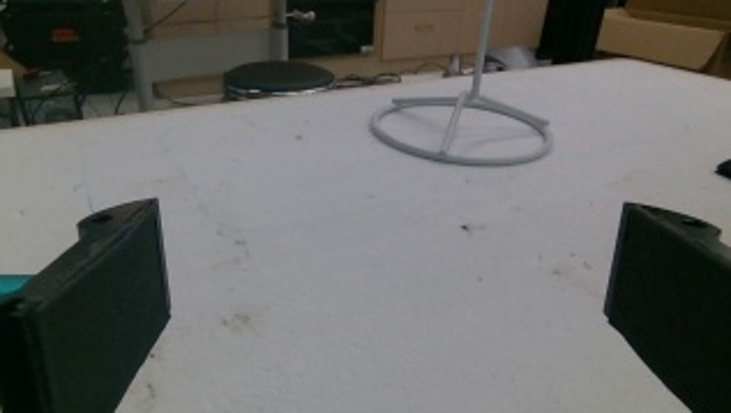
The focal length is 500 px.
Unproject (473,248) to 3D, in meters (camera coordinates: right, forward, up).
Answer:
(0.056, 0.264, -0.021)

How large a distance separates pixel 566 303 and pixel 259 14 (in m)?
2.119

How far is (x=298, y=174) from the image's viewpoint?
33.9 centimetres

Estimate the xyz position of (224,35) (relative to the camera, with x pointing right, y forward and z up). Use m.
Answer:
(-0.590, 2.050, 0.714)

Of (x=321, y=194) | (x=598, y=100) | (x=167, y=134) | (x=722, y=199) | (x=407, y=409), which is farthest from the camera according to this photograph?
(x=598, y=100)

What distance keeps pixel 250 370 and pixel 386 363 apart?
1.92 inches

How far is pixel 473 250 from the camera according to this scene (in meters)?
0.261

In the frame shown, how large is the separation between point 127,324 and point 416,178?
27.9 centimetres

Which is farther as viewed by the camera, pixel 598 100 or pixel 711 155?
pixel 598 100

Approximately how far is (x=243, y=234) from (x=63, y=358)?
201mm

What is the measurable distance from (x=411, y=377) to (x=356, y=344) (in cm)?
2.4

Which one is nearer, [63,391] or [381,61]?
[63,391]

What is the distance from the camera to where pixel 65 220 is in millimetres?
259

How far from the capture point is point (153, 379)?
166mm

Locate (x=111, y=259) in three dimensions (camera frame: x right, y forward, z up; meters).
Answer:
(-0.037, 0.072, -0.008)

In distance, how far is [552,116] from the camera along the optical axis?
50.5cm

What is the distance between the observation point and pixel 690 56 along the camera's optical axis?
68.65 inches

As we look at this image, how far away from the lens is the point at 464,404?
16.9cm

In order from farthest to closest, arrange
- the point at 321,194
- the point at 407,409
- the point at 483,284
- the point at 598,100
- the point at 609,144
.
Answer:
the point at 598,100 > the point at 609,144 > the point at 321,194 > the point at 483,284 > the point at 407,409

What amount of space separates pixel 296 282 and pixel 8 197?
0.188 meters

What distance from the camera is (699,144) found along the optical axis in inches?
17.68

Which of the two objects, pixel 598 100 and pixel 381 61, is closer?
pixel 598 100

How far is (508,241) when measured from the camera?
0.893 feet
